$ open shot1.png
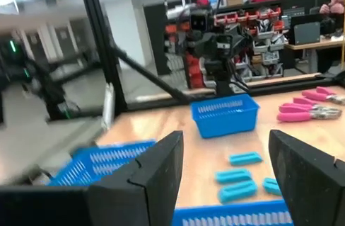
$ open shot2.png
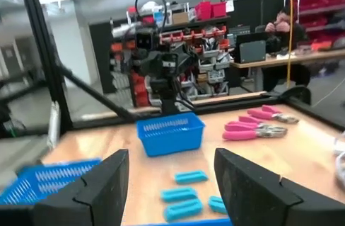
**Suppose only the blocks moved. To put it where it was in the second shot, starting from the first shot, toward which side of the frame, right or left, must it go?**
left

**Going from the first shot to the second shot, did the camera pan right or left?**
right

